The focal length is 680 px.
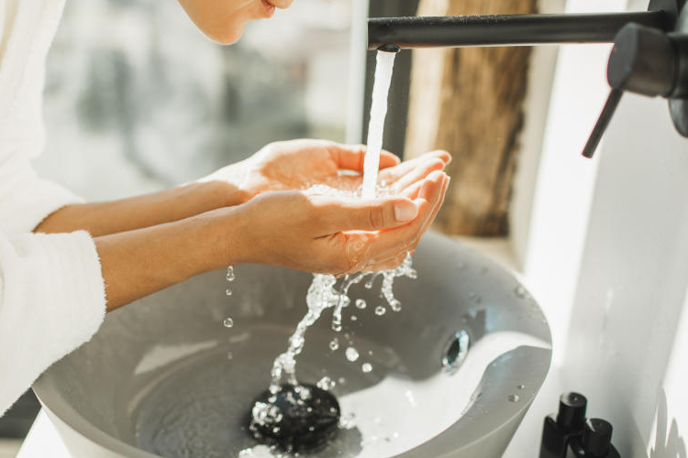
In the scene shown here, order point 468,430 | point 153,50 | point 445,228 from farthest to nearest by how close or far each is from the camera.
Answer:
point 153,50
point 445,228
point 468,430

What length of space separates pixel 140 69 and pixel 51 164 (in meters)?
0.48

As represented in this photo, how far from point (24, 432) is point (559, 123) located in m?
1.35

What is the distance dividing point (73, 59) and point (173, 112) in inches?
14.6

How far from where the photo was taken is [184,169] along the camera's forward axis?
261 cm

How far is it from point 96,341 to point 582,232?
640mm

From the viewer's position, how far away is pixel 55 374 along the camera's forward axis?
0.64 meters

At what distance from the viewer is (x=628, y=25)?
1.59 ft

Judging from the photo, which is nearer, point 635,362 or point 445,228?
point 635,362

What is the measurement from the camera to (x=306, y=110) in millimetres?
2579

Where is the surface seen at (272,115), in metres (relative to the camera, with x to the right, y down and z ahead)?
(-0.27, -0.42, 2.57)

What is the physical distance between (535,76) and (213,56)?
4.60 ft

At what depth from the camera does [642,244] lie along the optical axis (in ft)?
2.33

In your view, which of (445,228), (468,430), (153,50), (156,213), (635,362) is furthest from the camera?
(153,50)

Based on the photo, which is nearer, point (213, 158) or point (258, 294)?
point (258, 294)

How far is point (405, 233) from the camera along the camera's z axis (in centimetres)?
72

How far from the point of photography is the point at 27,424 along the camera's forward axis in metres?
1.55

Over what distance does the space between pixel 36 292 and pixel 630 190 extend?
624 millimetres

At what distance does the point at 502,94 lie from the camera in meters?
1.31

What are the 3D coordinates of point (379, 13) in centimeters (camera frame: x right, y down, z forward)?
(7, -42, 133)

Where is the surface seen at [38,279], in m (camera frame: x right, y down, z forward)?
(-0.28, 0.05, 0.63)

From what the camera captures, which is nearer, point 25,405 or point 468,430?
point 468,430

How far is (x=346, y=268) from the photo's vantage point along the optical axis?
0.72 meters
